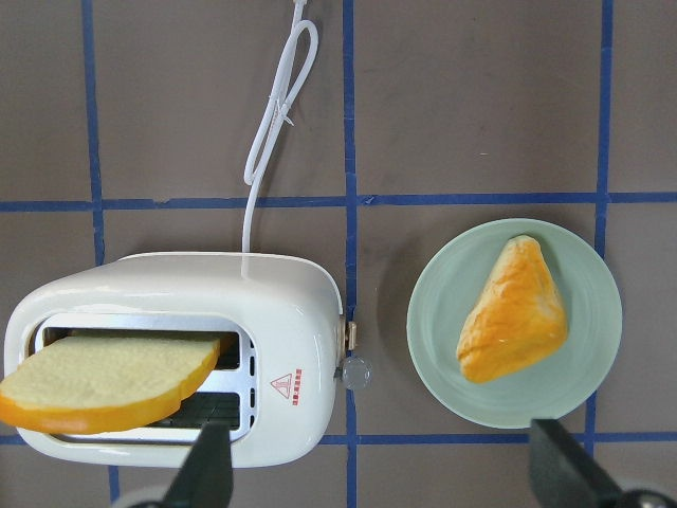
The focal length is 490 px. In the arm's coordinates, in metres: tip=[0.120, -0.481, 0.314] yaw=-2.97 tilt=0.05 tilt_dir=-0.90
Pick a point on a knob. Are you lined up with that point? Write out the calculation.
Knob: pixel (355, 369)
Going straight down, the gripper lands at: (361, 296)
Error right in the picture ~ -0.007 m
Error up in the picture ~ -0.033 m
Picture right, in the arm's axes = (cos(yaw), sin(yaw)) = (cos(-2.97), sin(-2.97)) = (-0.985, -0.171)
Picture up, in the arm's axes = (-sin(yaw), cos(yaw)) = (0.171, -0.985)
Move = error right * picture right + error up * picture up = -0.007 * (-0.985, -0.171) + (-0.033) * (0.171, -0.985) = (0.001, 0.034) m
New position = tip + move = (0.120, -0.481) + (0.001, 0.034) = (0.121, -0.447) m
Length of the move = sqrt(0.001**2 + 0.034**2) = 0.034 m
Lined up (within 0.02 m)? 0.034 >= 0.02, so no
